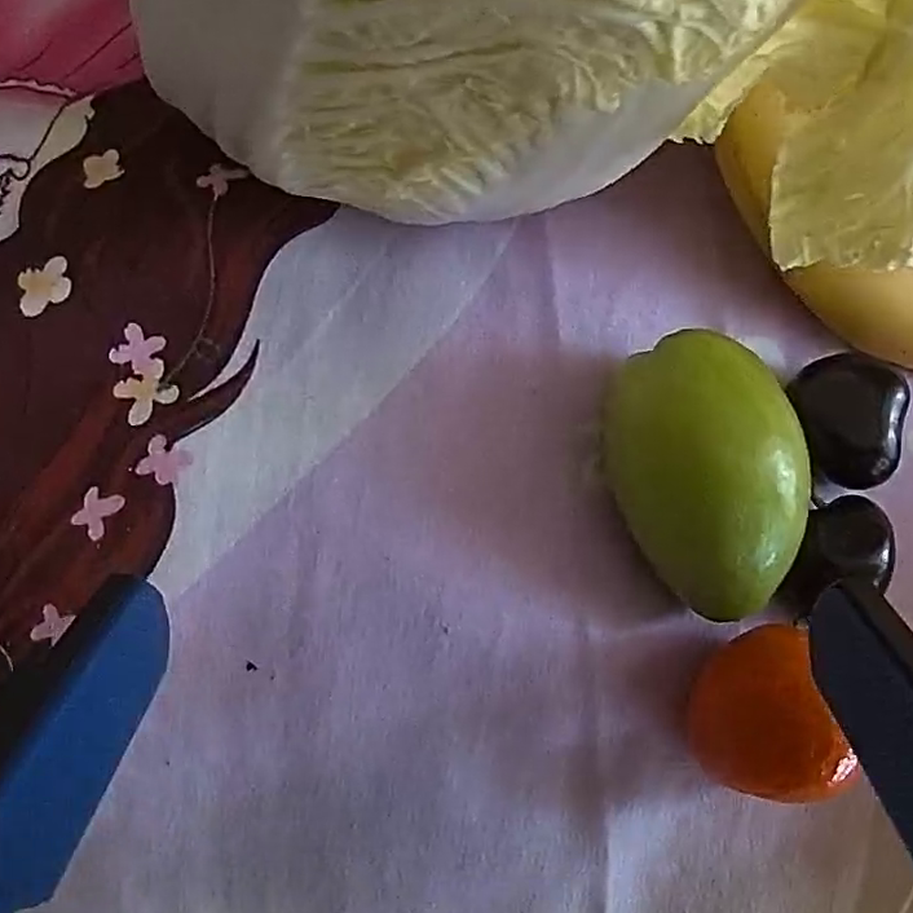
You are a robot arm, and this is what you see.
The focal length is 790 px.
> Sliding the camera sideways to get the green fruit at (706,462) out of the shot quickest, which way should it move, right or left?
left
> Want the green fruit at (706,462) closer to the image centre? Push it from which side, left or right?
right
